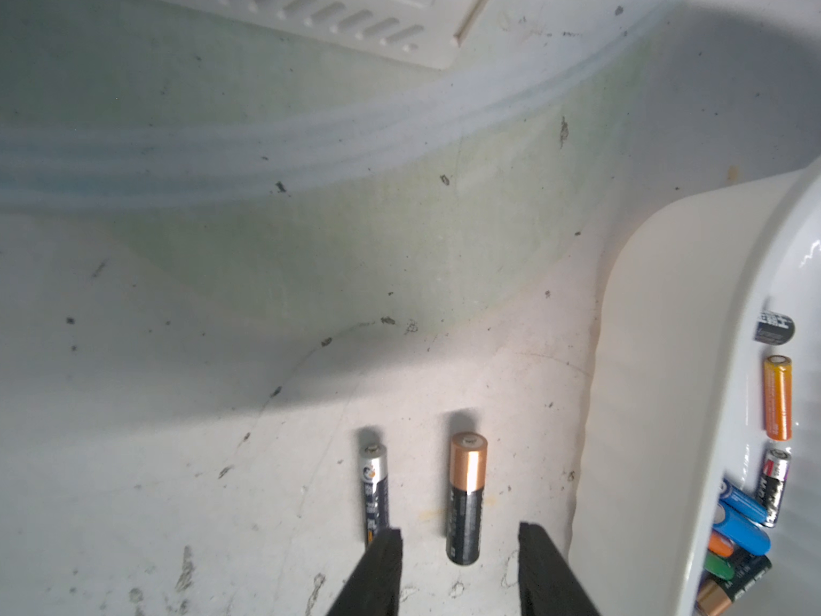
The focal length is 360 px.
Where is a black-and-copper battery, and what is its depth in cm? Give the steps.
Pixel: (468, 446)
Edges: (463, 565), (469, 432)
Span in the image = √((469 − 463)² + (565 − 432)²) = 133 px
Actual span ≈ 5.1 cm
Depth = focal length × actual span ÷ span in the image = 360 × 5.1 ÷ 133 = 13.8 cm
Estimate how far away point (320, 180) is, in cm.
10.9
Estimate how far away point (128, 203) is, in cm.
9.7
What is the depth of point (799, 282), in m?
0.175
